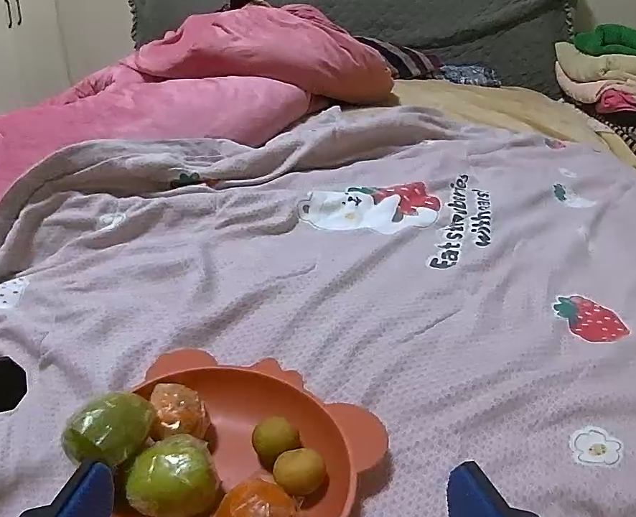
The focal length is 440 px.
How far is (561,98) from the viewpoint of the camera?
163.5 cm

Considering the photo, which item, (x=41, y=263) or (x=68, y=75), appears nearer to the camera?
(x=41, y=263)

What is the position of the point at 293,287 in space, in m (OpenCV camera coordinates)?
(-0.019, 0.023, 0.344)

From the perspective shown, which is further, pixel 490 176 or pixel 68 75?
pixel 68 75

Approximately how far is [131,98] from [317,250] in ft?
1.26

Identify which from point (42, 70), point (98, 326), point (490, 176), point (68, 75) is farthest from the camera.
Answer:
point (68, 75)

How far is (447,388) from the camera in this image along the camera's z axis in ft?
0.84

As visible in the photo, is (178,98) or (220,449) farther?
(178,98)

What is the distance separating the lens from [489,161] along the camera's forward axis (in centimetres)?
64.7

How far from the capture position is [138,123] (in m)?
0.54

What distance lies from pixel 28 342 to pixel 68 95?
3.347ft

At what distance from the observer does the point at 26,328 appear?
29.9 cm

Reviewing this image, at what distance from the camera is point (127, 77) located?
0.94 m

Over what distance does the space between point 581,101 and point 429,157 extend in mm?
1202

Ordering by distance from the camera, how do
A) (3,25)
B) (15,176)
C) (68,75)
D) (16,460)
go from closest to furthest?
(16,460)
(15,176)
(3,25)
(68,75)

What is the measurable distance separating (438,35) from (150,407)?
6.340 feet

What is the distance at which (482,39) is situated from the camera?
5.427ft

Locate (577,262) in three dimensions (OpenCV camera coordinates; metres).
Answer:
(0.260, -0.008, 0.388)

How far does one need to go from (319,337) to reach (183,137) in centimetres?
40.0

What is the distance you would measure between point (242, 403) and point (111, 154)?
0.35m

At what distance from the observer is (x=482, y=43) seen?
5.447 feet

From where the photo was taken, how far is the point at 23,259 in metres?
0.39

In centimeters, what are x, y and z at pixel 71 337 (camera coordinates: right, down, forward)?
(-18.3, 5.3, 28.8)
